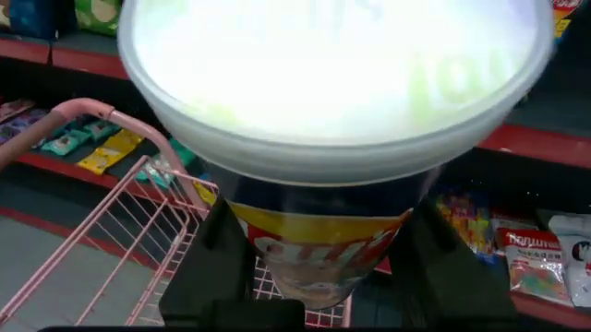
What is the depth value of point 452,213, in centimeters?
80.5 cm

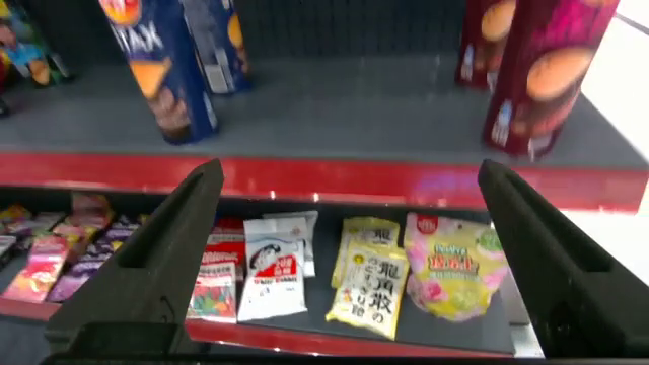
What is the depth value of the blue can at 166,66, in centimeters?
31.0 cm

